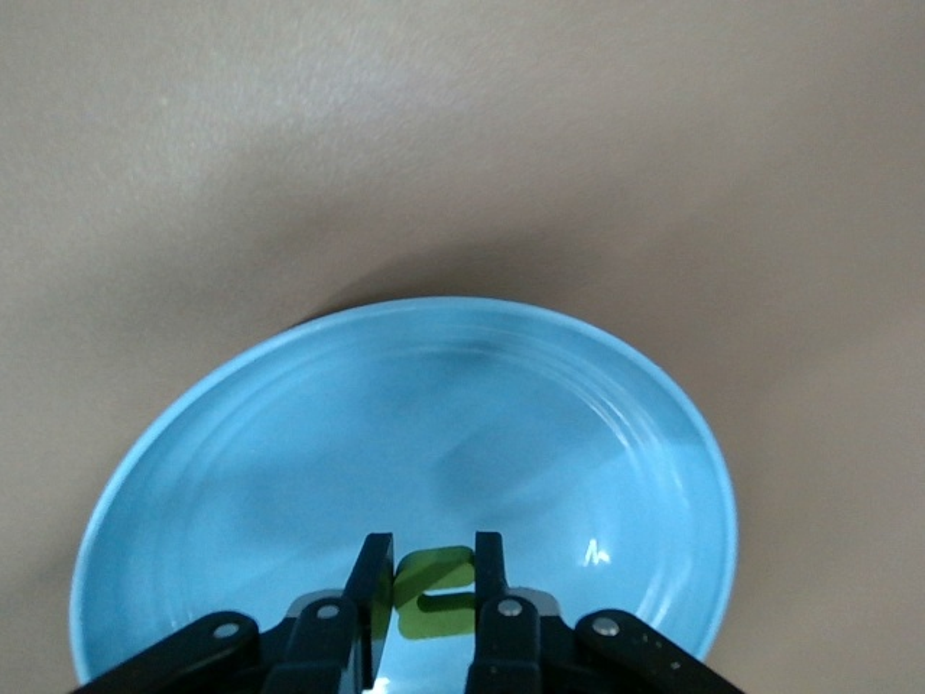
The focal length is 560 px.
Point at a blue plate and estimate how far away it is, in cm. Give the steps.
Pixel: (428, 420)
Opposite edges: (103, 495), (726, 471)
Span in pixels = √((726 − 103)² + (495 − 471)²) = 623 px
Physical span ≈ 17.6 cm
Depth = focal length × physical span / span in pixels = 560 × 17.6 / 623 = 15.8 cm
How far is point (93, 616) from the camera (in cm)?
14.9
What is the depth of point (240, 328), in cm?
15.9
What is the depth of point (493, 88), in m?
0.15
